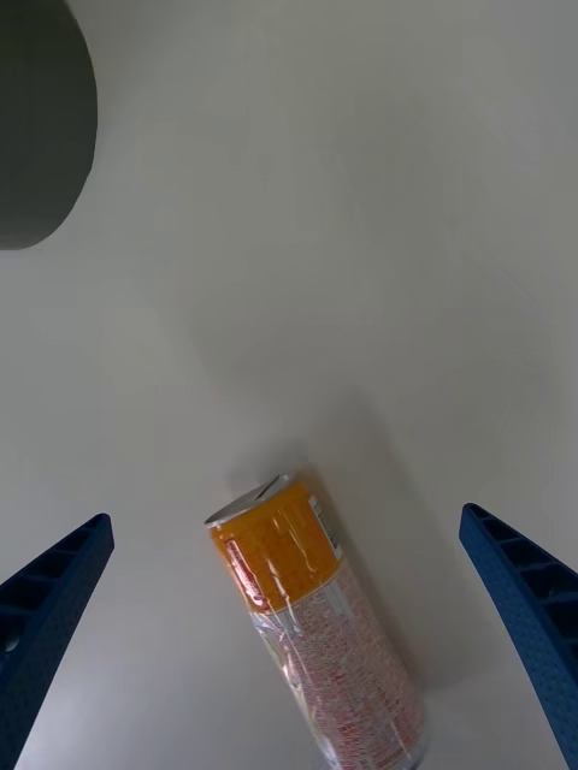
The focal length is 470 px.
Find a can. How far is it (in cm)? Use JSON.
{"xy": [316, 622], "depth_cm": 19.8}
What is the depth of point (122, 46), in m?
0.251
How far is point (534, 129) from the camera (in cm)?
18.1
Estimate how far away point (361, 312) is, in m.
0.219
